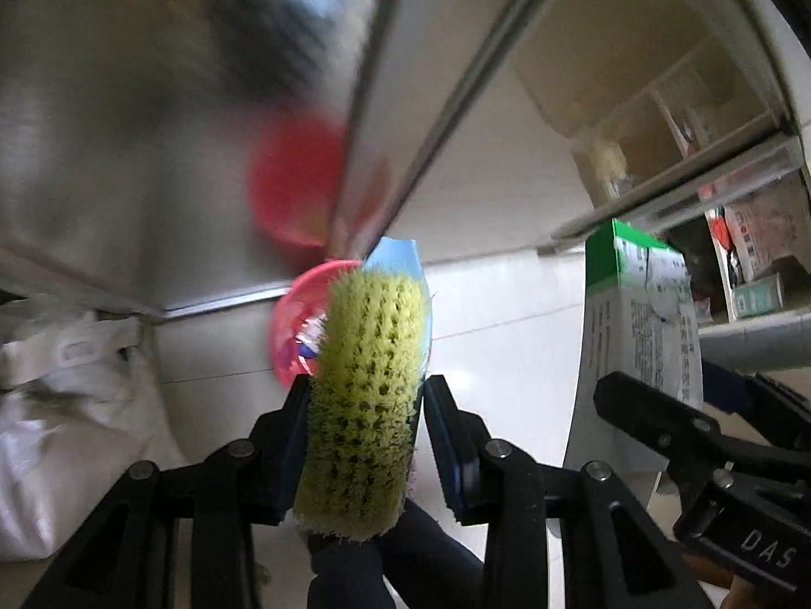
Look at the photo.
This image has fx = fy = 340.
The scrub brush width? (in cm)
Answer: 3.1 cm
